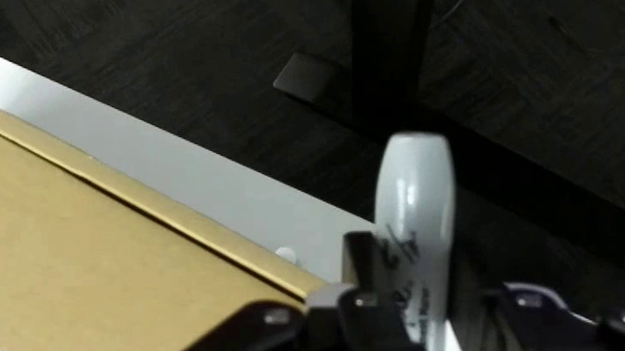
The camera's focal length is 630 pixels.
Along the optical axis, the point at (622, 80) lies beyond the marker seen at (417, 216) by 94.3 cm.
Along the optical axis, the point at (104, 187) lies beyond the point at (573, 342) by 14.4 cm.
Along the optical axis, the point at (406, 276) lies beyond the point at (351, 331) by 4.6 cm.
Along the optical axis, the point at (593, 54) lies beyond the point at (231, 199) by 78.0 cm.
